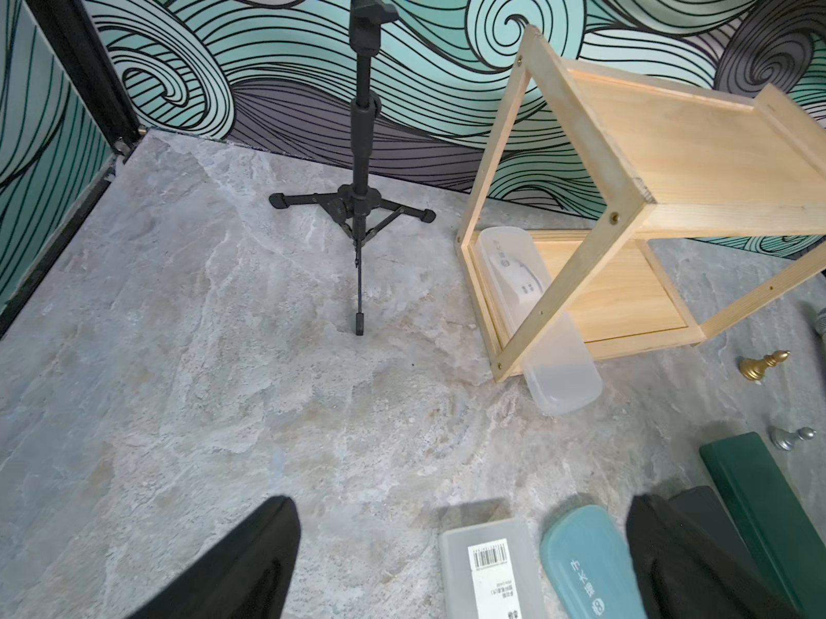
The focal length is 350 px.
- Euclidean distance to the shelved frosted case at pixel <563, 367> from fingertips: 270 mm
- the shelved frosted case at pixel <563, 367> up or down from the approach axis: down
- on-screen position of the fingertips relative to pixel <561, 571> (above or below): above
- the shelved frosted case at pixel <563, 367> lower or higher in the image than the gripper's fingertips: higher
